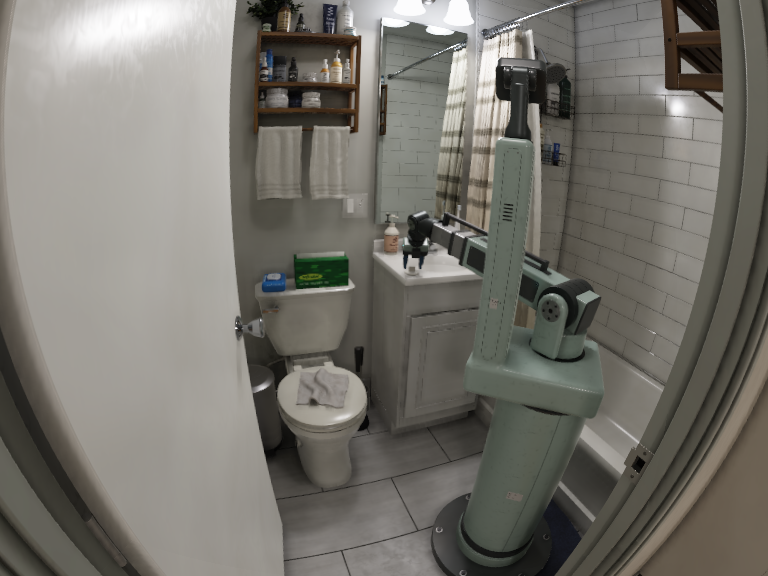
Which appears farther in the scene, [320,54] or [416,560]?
[320,54]

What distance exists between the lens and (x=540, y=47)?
1.699 meters

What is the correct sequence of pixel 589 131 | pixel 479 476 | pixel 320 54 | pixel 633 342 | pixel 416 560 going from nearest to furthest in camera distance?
pixel 479 476 → pixel 416 560 → pixel 320 54 → pixel 633 342 → pixel 589 131

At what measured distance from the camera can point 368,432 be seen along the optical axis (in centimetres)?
182.0

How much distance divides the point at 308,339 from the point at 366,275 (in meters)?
0.433

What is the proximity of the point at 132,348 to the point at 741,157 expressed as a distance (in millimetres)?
722

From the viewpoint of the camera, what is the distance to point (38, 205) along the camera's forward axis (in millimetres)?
161

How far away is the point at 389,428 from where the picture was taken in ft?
5.947

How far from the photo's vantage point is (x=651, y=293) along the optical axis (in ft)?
5.199

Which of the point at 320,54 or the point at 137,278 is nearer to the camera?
the point at 137,278

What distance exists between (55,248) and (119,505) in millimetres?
212

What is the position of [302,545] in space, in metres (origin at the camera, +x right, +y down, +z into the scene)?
(-0.309, 0.977, 1.161)

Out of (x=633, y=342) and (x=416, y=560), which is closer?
(x=416, y=560)

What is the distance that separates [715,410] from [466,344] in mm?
1304

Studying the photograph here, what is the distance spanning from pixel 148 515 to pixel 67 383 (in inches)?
6.86

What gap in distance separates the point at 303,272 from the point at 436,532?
3.900 feet

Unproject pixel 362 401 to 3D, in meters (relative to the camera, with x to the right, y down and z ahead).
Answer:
(-0.082, 0.433, 1.381)

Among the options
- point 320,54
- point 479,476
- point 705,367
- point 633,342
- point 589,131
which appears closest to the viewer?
point 705,367

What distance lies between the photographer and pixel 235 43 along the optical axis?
4.157 ft

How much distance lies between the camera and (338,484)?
1.471 m

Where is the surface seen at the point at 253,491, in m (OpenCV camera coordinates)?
(-0.330, 0.515, 0.810)

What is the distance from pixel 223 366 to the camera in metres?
0.686

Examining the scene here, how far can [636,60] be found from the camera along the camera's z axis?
139.5 centimetres
